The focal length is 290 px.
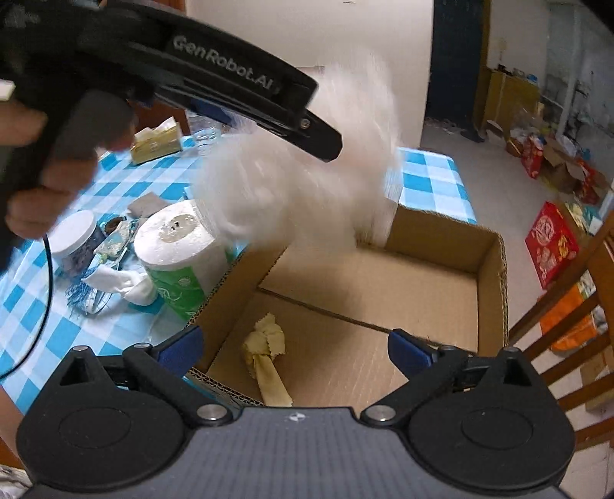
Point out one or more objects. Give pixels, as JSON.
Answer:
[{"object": "blue-checked tablecloth", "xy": [53, 338]}]

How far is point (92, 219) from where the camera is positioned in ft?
1.10

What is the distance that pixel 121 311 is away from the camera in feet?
1.01

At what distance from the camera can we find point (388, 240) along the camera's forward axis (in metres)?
0.33

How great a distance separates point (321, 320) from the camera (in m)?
0.28

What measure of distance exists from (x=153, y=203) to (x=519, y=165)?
10.304 feet

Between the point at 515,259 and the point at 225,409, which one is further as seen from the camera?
the point at 515,259

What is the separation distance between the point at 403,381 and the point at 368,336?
0.181 feet

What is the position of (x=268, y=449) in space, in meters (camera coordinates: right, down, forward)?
(-0.006, 0.038, 0.049)

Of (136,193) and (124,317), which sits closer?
(124,317)

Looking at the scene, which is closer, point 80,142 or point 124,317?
point 80,142

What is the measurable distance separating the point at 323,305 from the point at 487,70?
149.63 inches

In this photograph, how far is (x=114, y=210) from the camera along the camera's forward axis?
0.47m

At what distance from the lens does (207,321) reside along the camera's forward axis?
23.2 cm

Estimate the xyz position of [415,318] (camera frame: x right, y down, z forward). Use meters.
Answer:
(0.118, 0.056, 0.269)

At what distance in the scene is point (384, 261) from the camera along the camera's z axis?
0.33 m

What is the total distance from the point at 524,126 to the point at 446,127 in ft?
3.42

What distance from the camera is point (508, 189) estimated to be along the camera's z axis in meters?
1.81
